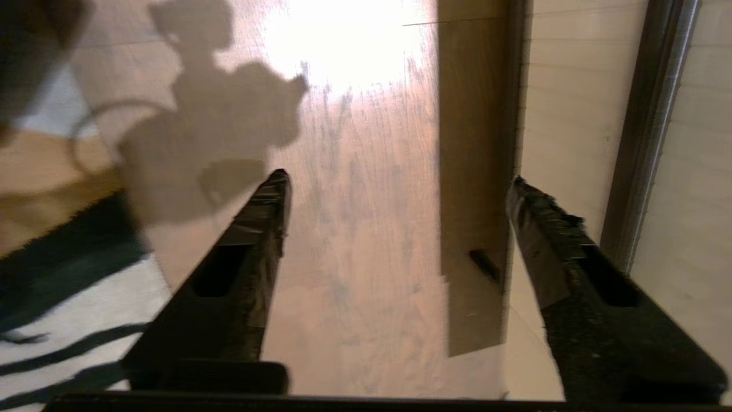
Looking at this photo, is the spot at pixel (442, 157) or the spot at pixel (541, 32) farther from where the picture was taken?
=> spot at pixel (442, 157)
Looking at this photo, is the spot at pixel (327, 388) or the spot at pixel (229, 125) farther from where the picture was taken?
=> spot at pixel (327, 388)
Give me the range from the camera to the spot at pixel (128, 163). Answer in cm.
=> 41.7
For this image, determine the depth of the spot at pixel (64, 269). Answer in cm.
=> 44.5
